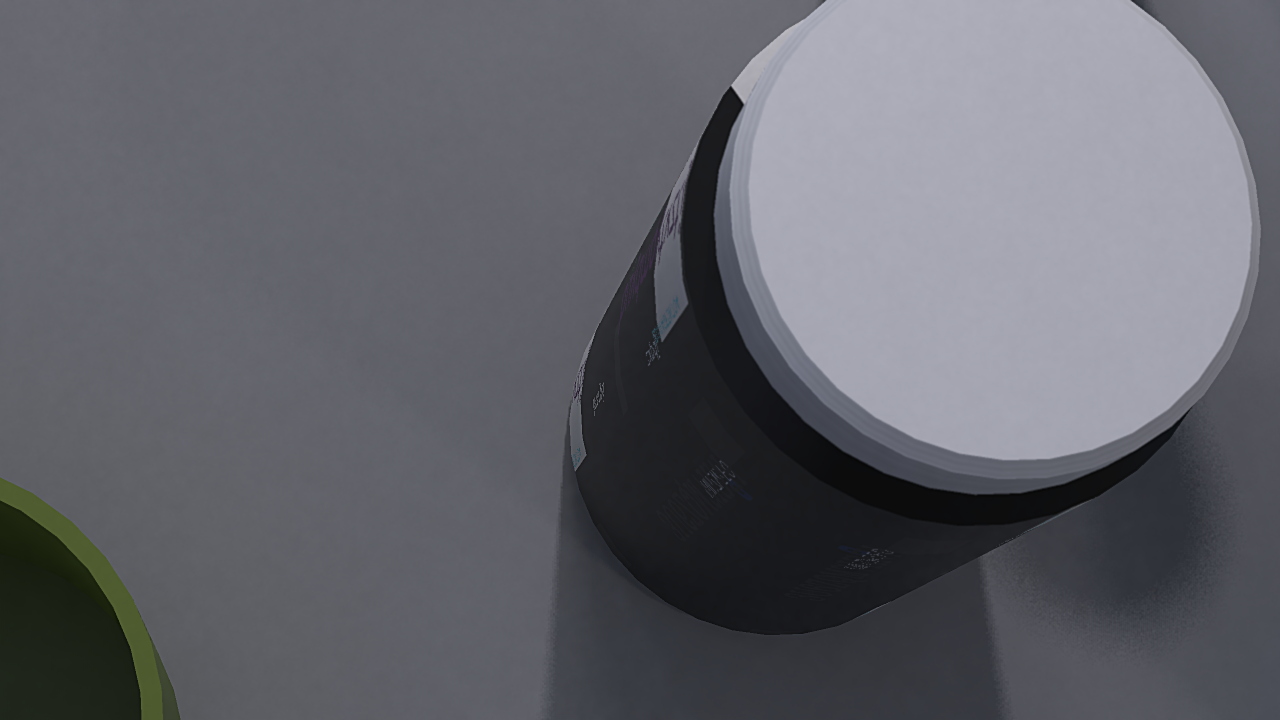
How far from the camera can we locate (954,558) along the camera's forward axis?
345 mm

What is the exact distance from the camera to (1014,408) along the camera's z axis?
294mm

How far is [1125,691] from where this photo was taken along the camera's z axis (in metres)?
0.446

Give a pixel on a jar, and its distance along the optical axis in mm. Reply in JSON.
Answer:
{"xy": [913, 303], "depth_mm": 295}

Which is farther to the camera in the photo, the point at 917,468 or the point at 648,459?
the point at 648,459

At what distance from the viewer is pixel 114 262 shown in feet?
1.432

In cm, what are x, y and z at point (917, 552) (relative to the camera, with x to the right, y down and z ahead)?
(3.9, 2.7, 33.3)

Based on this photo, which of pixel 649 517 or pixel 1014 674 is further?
pixel 1014 674

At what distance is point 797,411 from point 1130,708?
0.558 ft

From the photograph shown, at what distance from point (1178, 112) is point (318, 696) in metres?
0.195

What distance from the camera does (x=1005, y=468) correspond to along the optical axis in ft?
0.961

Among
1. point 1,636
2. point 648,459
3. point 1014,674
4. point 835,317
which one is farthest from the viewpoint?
point 1014,674

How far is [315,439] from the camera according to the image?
43.5 cm

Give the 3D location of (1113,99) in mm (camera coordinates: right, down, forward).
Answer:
(60, -33, 305)

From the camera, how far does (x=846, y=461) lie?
12.08 inches

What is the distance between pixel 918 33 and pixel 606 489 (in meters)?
0.130

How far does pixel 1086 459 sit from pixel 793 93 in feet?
0.190

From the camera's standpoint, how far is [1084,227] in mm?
301
